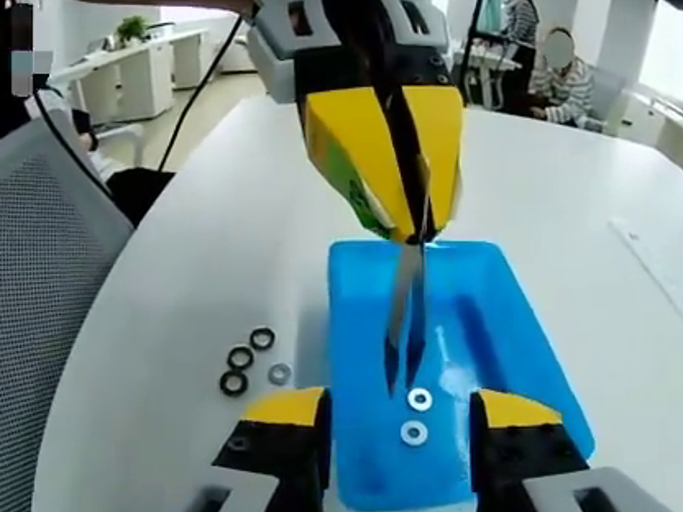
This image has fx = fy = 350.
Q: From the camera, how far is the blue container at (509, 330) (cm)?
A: 20.4 centimetres
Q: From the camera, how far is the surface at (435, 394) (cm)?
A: 20.0 centimetres
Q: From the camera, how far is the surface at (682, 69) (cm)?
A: 249.0 centimetres
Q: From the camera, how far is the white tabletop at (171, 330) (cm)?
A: 23.5 centimetres
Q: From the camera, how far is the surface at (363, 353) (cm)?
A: 22.6 centimetres
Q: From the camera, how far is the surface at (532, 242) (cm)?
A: 32.5 centimetres
